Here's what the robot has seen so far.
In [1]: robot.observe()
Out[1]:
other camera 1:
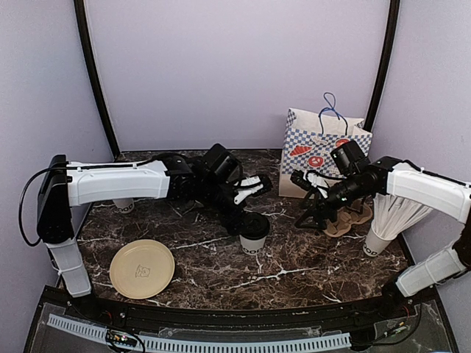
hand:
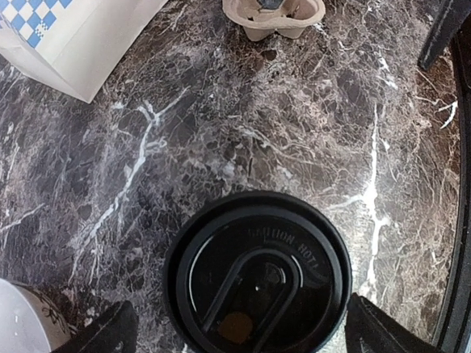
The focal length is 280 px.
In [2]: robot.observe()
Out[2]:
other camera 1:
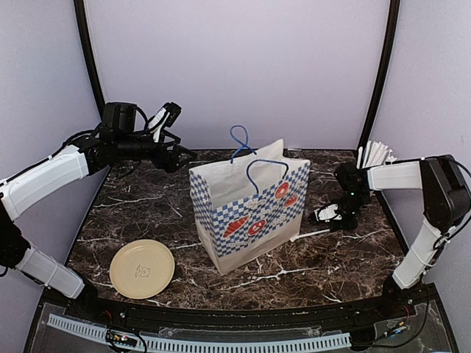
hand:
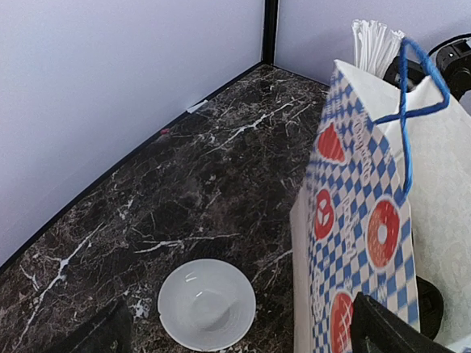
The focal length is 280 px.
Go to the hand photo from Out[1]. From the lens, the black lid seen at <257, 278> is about 11.0 centimetres away.
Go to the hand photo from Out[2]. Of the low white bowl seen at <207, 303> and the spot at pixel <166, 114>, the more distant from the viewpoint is the spot at pixel <166, 114>.
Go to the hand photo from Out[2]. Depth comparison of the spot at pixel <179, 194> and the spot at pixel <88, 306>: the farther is the spot at pixel <179, 194>.
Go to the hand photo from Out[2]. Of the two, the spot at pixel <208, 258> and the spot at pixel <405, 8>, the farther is the spot at pixel <405, 8>.
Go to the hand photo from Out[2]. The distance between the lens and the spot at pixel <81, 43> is 36.4 centimetres.
